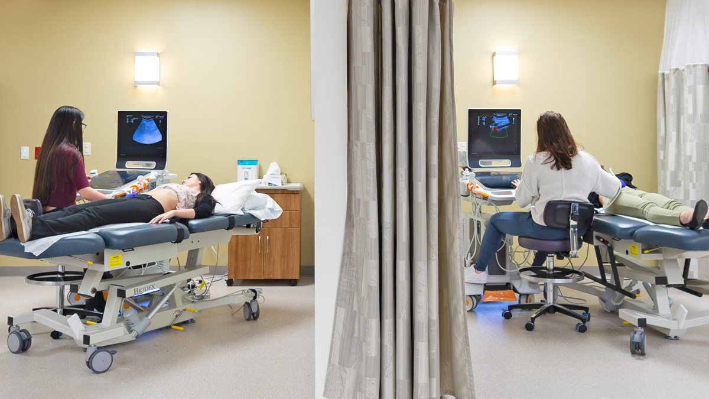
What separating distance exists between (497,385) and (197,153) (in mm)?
3458

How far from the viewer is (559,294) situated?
381 cm

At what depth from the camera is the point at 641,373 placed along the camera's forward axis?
89.7 inches

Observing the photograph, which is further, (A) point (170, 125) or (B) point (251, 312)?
(A) point (170, 125)

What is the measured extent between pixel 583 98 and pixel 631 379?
9.95 ft

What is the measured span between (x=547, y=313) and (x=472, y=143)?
1.33 metres

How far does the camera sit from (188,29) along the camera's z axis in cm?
457

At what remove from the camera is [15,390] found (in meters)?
2.08

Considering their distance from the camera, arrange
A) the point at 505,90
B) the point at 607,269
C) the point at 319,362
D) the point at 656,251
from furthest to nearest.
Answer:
1. the point at 505,90
2. the point at 607,269
3. the point at 656,251
4. the point at 319,362

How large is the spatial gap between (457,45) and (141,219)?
3.14 metres

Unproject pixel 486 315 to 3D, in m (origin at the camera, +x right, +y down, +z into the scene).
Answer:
(0.88, 0.77, 3.25)

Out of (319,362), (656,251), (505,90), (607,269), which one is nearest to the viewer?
(319,362)

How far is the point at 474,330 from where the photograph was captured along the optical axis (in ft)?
9.63

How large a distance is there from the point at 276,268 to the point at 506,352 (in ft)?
7.17

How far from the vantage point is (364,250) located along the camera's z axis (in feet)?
4.50

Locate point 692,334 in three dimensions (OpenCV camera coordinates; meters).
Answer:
(1.97, 0.79, 2.85)

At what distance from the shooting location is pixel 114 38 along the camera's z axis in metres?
4.56

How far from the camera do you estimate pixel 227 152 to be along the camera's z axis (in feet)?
15.1

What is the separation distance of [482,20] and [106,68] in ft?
11.6

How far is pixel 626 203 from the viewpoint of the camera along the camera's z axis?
3.04 m

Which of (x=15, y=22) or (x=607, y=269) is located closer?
(x=607, y=269)

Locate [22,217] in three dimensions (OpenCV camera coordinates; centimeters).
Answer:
(-152, 8, 224)

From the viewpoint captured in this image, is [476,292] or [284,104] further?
[284,104]
